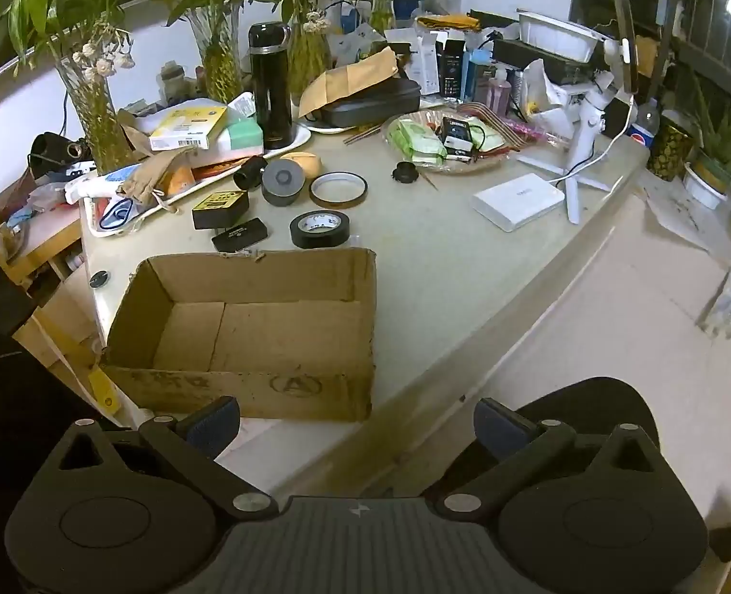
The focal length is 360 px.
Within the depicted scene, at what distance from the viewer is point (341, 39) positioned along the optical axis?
2.495 ft

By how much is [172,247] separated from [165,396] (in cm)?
25.5

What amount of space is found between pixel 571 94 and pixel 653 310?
80.3 cm

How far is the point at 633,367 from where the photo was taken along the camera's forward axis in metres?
0.841

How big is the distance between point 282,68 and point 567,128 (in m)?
0.574

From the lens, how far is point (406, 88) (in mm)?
623

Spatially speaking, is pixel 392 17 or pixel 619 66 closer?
pixel 619 66

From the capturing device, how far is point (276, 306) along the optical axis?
367mm

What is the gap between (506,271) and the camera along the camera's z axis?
1.377 feet

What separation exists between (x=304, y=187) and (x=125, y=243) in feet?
0.951

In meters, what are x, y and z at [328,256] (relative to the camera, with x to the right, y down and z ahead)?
(-0.034, -0.037, 0.327)

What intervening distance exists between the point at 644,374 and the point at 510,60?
0.956m

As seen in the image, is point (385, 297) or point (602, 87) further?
point (602, 87)

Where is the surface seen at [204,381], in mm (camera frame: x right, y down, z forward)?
(-118, 61, 240)

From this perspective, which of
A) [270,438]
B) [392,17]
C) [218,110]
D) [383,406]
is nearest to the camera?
[270,438]

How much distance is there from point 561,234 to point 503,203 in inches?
4.04

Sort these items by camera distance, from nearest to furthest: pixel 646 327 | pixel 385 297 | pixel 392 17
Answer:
pixel 385 297 < pixel 392 17 < pixel 646 327

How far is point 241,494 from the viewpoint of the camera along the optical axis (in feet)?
0.185

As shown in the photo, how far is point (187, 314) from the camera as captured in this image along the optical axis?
1.174 ft

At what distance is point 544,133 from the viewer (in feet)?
2.063

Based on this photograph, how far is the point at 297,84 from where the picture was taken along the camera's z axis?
0.729 m

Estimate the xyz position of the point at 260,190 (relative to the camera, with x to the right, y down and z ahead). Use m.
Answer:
(-0.162, -0.166, 0.522)

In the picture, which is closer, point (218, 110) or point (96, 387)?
point (218, 110)
